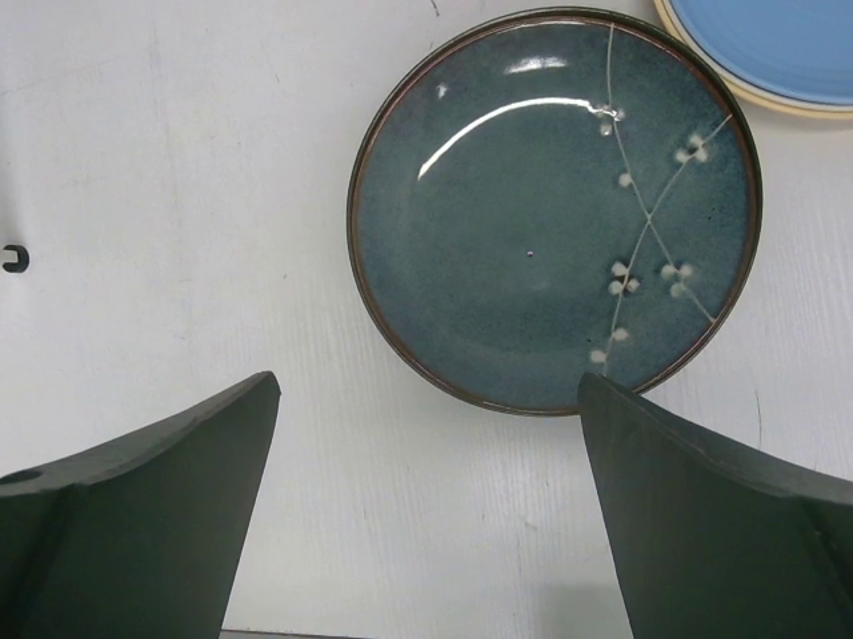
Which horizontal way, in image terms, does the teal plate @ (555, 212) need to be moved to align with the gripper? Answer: left
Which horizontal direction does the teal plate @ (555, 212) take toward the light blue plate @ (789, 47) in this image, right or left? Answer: right
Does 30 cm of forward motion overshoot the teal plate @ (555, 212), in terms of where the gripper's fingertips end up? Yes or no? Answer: yes
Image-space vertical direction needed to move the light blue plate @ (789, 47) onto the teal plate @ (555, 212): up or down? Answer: down
